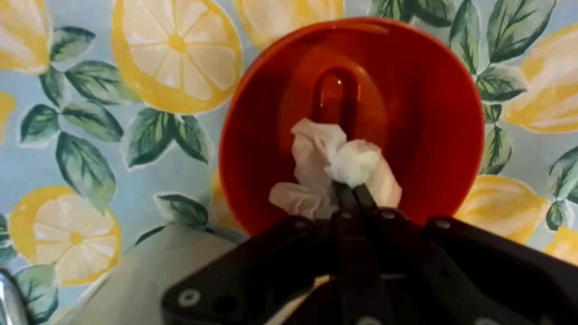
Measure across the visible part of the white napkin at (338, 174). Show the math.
Physical size ≈ 5.5 cm
Edges: (296, 166), (399, 186)
Apparent size = √((399 − 296)² + (186 − 166)²) = 105 px
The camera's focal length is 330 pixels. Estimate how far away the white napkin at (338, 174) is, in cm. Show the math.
Distance from the camera = focal length × physical size ÷ apparent size = 330 × 5.5 ÷ 105 = 17.3 cm
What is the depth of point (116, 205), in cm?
22.8
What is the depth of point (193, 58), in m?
0.20
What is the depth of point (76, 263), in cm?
24.2
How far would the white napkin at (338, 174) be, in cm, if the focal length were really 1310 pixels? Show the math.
Distance from the camera = focal length × physical size ÷ apparent size = 1310 × 5.5 ÷ 105 = 68.6 cm
